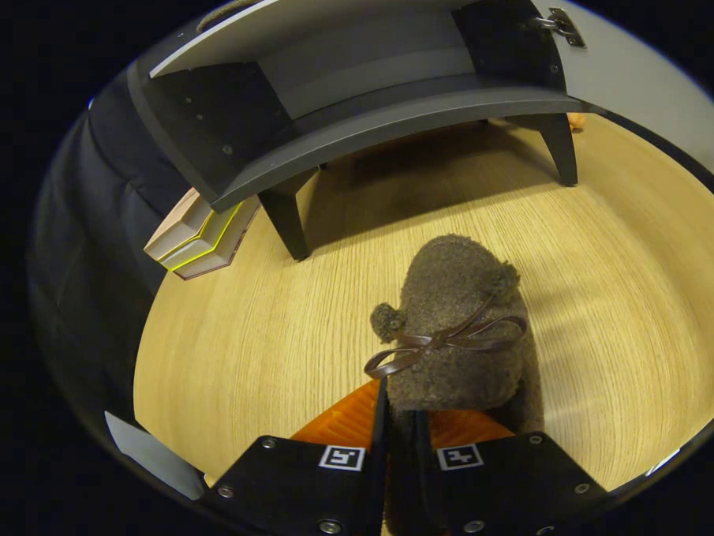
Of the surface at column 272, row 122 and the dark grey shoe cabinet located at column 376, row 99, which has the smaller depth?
For the surface at column 272, row 122 versus the dark grey shoe cabinet located at column 376, row 99, closer to the camera is the dark grey shoe cabinet located at column 376, row 99.
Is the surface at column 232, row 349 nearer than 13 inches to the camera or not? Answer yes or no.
yes
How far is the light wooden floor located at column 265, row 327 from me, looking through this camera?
The distance from the camera to the light wooden floor located at column 265, row 327 is 9.9 inches.
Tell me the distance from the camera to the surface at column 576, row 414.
The scene depth at the surface at column 576, row 414 is 3.6 inches.
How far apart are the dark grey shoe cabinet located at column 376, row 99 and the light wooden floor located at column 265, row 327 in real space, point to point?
Measured in 3D, the distance from the dark grey shoe cabinet located at column 376, row 99 to the light wooden floor located at column 265, row 327 is 12.6 inches.
